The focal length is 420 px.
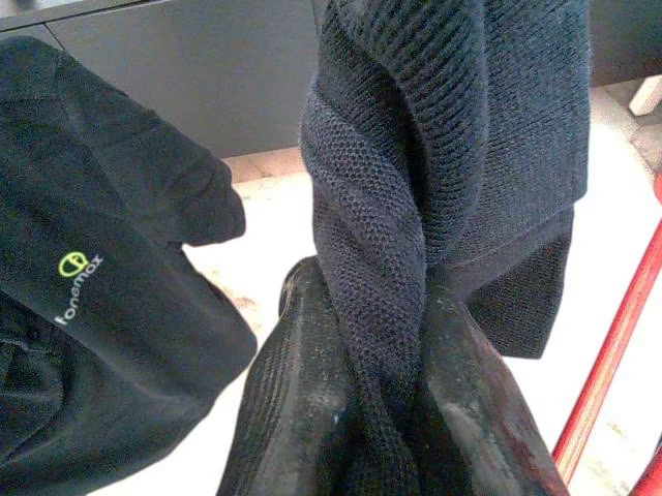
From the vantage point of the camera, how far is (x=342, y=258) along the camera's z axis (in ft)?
0.211

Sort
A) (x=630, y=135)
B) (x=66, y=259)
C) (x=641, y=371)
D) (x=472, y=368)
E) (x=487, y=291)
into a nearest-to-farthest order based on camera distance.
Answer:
(x=472, y=368)
(x=487, y=291)
(x=66, y=259)
(x=641, y=371)
(x=630, y=135)

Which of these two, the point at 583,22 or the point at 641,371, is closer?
the point at 583,22

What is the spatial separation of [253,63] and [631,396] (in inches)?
30.78

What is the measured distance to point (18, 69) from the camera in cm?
24.0

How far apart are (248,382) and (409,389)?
2.4 centimetres

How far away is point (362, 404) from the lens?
0.194 feet

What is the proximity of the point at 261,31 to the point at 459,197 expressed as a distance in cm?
57.4

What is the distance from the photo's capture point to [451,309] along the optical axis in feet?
0.225

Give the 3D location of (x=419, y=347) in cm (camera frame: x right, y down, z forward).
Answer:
(1.2, 1.5, 6.3)

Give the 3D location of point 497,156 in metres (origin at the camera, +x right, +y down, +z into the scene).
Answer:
(0.031, -0.018, 0.081)

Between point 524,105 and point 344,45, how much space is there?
3.7cm

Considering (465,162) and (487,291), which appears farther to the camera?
(487,291)

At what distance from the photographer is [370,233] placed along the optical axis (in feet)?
0.203

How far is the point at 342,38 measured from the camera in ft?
0.211

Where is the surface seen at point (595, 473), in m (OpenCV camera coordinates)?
(0.388, 0.339, 0.626)

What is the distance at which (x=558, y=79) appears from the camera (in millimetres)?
78

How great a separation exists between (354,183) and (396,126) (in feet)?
0.037

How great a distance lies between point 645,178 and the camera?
854 millimetres

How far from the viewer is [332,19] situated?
0.214 ft

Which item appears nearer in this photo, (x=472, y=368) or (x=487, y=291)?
(x=472, y=368)

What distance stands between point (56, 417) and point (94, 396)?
33 millimetres

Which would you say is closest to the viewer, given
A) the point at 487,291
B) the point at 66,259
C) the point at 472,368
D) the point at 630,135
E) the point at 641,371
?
the point at 472,368
